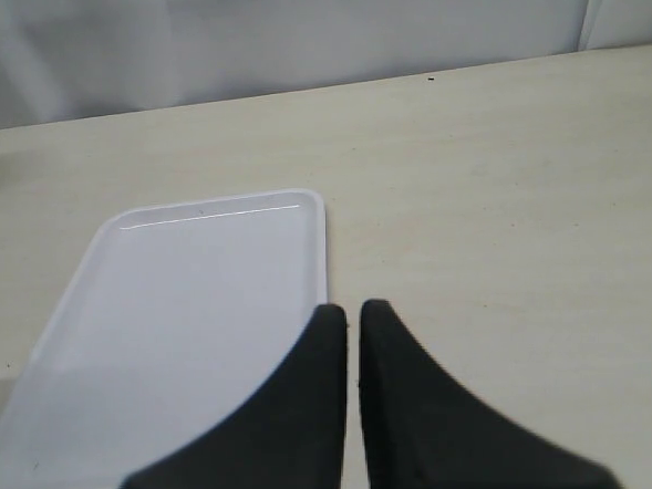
**Question:** Measure how much further back the spot at pixel (515,65) is relative to the spot at pixel (244,238). I need it in m. A rough figure will do. Leave out the unit.
**Answer:** 0.18

**Question:** Measure how much further back the spot at pixel (148,99) is relative to the spot at pixel (245,387). I need it in m. A rough figure will do. Leave out the unit.
**Answer:** 0.34

**Question:** Measure how much further back the spot at pixel (437,242) is relative to the spot at pixel (320,330). I need it in m. A rough figure will do. Leave out the unit.
**Answer:** 0.31

**Question:** Estimate how far the spot at pixel (245,387) lies from the spot at pixel (320,330) in the physical scene. I need it in m. A rough figure will do. Leave out the unit.
**Answer:** 0.25

**Question:** distance the spot at pixel (148,99) and the spot at pixel (437,242)
I need it in m. A rough figure will do. Leave out the unit.
**Answer:** 0.45

**Question:** Let me know the depth of the spot at pixel (604,117). I need it in m. A rough figure will do. Leave out the unit.
**Answer:** 0.52

**Question:** Measure the spot at pixel (244,238) to the spot at pixel (515,65), straight line. I need it in m. A rough figure will do. Leave out the unit.
**Answer:** 0.40

